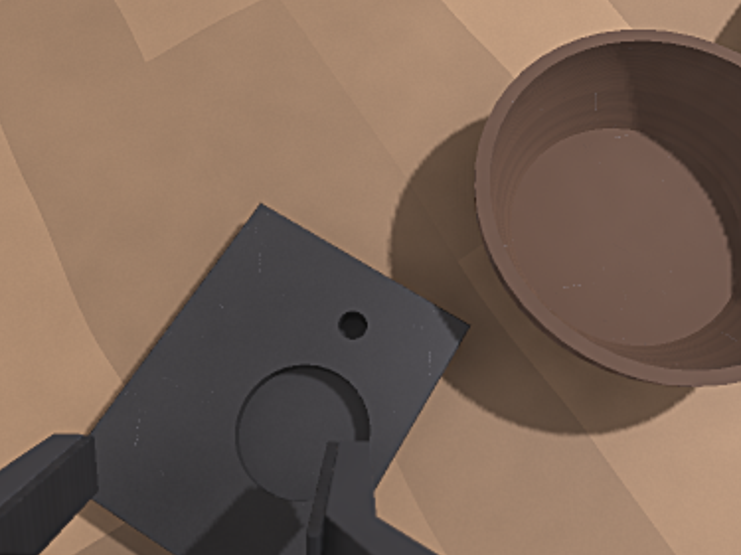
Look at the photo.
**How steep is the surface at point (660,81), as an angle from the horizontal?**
66 deg

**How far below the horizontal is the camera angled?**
71 deg

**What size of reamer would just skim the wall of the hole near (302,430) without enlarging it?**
3 cm

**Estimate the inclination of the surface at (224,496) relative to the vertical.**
90 deg

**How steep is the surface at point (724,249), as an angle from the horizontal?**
0 deg

